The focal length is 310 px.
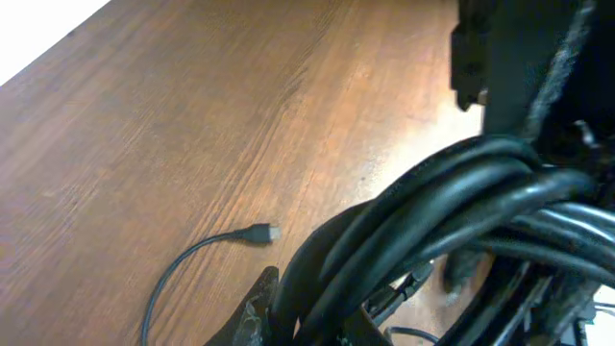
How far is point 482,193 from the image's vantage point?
0.215ft

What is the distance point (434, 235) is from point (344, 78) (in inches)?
18.80

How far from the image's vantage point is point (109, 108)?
45.2 centimetres

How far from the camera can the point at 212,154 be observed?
41.7 cm

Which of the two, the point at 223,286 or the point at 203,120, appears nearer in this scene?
the point at 223,286

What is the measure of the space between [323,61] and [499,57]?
47.6 cm

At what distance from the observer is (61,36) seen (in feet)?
1.75

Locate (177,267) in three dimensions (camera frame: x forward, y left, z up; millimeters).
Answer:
(336, 141, -102)

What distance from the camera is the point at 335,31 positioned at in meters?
0.58

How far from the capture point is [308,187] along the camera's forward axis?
1.301 feet

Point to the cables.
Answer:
(433, 208)

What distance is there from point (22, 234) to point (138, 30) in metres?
0.39

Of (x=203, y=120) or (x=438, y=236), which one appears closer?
(x=438, y=236)

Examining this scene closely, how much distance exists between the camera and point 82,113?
0.45m

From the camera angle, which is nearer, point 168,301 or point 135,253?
point 168,301

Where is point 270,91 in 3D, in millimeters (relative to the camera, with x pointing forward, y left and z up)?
(485, 59, 127)

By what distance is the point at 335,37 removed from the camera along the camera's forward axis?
1.862ft

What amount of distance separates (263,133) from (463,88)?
0.33 meters
